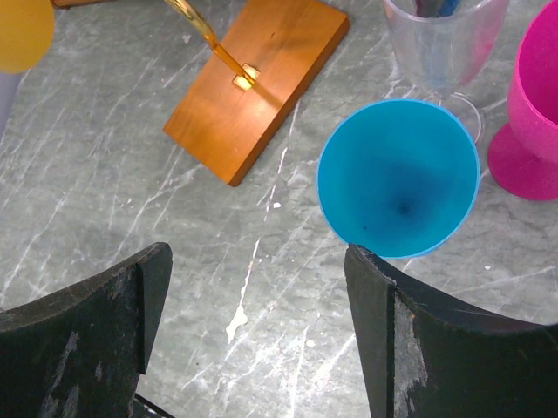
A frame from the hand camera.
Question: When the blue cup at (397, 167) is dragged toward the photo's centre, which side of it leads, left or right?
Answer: left

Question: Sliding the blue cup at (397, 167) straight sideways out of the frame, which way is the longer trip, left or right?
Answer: left

